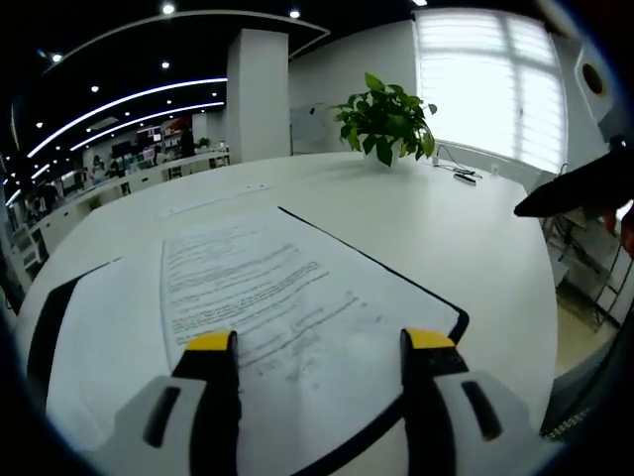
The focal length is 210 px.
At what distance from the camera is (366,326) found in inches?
4.86

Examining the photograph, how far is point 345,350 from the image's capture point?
0.355ft

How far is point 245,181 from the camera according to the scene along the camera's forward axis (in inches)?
21.71

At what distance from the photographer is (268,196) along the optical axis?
41.3 cm

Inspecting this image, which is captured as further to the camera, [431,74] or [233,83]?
[233,83]

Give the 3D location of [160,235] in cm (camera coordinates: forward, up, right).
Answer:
(26.7, 0.3, -25.7)

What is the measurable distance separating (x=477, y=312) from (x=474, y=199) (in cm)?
43.2

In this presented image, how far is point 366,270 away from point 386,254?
0.175ft

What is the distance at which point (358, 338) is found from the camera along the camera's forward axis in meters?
0.116

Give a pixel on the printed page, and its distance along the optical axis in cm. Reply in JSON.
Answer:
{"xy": [259, 279], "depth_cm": 17.0}

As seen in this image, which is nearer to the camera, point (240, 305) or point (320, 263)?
point (240, 305)

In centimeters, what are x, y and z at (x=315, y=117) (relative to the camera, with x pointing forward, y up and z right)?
(290.2, 188.6, -5.9)

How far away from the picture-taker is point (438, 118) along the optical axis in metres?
1.724

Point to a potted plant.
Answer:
(386, 119)

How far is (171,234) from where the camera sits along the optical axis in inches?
10.56

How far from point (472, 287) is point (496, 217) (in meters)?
0.299

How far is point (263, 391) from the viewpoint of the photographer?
0.084m

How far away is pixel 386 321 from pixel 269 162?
0.941m

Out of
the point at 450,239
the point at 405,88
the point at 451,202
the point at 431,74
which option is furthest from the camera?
the point at 405,88
